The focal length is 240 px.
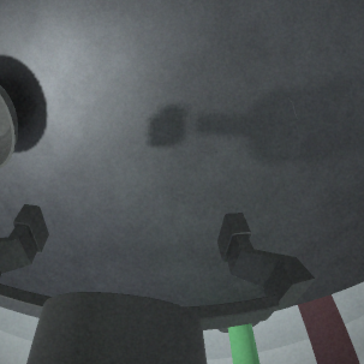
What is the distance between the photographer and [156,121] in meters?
0.192

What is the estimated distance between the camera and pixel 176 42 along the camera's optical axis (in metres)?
0.155

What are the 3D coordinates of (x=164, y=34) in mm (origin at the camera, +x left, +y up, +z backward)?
(12, 108, -151)

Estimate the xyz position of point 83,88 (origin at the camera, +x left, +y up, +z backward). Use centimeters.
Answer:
(7.9, 7.4, -17.0)

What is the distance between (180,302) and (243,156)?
0.944 ft

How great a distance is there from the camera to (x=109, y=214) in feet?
0.820

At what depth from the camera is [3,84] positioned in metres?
0.158

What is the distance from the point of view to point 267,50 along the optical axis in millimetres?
162

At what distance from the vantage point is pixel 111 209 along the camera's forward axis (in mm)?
246

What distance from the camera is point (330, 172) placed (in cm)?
24.2

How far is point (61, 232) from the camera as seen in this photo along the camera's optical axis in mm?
267

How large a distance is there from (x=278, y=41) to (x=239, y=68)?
0.134 feet

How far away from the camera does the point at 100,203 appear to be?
0.789ft

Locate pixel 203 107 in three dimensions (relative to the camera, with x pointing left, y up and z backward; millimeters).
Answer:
(-18, 60, -188)
